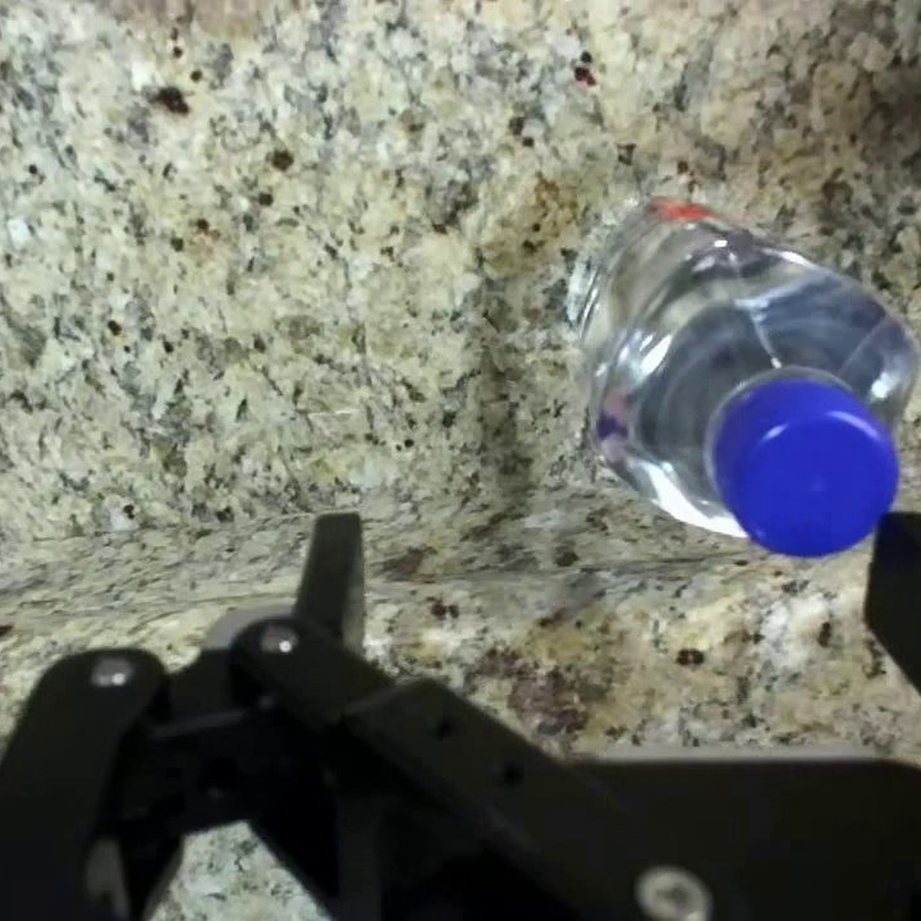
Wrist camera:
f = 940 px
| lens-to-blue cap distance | 16.2 cm. |
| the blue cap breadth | 3.3 cm. |
